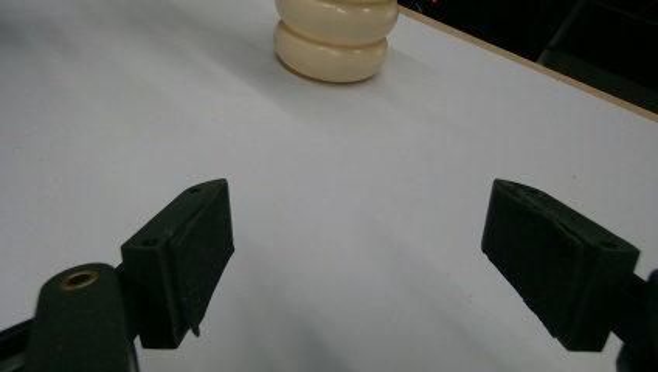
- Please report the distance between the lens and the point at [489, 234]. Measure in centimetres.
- 10.0 centimetres.
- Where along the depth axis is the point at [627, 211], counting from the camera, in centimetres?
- 22.4 centimetres.
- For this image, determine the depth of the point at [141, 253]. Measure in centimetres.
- 6.3 centimetres.
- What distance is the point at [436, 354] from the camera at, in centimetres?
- 14.0 centimetres.
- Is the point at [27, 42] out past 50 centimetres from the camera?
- No.
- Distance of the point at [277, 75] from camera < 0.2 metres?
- No.
